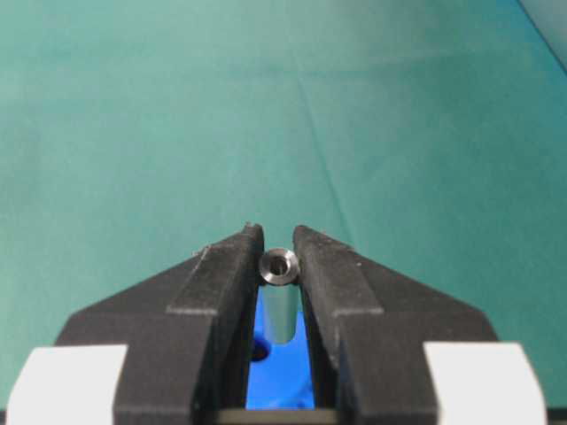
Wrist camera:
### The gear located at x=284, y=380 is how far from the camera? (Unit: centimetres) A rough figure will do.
Roughly 23cm from the viewpoint.

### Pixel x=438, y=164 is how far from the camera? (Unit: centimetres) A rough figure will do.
Roughly 35cm from the viewpoint.

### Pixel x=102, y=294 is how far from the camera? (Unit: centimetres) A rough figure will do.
Roughly 29cm from the viewpoint.

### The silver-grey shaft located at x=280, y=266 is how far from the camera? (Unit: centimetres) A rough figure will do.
Roughly 14cm from the viewpoint.

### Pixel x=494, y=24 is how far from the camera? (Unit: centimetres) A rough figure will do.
Roughly 43cm from the viewpoint.

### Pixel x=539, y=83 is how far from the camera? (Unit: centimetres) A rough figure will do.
Roughly 40cm from the viewpoint.

